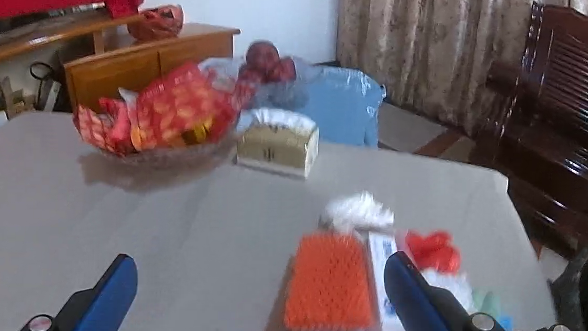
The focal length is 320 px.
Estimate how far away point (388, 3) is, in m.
1.925
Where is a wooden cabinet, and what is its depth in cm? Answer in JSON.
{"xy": [149, 59], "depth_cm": 123.1}
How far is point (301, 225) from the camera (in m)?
0.410
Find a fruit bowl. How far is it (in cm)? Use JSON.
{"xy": [268, 64], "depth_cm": 70.0}
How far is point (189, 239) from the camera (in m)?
0.386
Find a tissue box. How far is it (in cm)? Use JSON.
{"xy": [278, 148], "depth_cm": 48.9}
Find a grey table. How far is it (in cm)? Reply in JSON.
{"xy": [23, 216], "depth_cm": 39.9}
